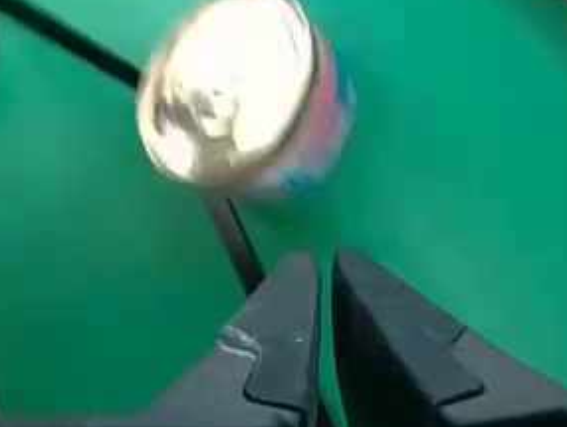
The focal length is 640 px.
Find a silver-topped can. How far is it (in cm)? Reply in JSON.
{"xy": [244, 96], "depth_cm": 25.8}
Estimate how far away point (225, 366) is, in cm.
6.6
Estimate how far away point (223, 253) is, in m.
0.301
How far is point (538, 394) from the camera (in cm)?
6.1
